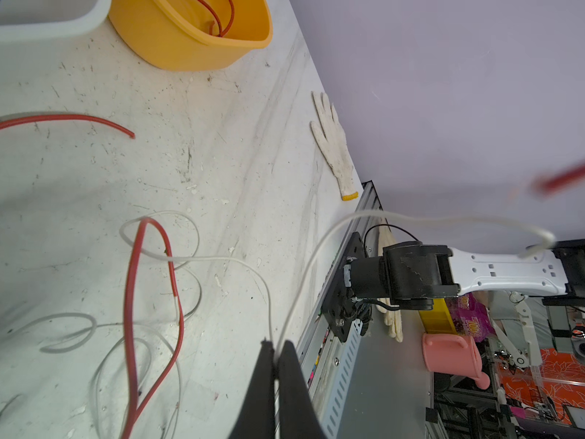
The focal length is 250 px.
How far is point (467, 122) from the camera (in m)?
0.508
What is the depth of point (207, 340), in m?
0.210
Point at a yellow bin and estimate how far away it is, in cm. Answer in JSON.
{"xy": [164, 28], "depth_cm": 18.0}
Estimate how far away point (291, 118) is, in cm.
39.9
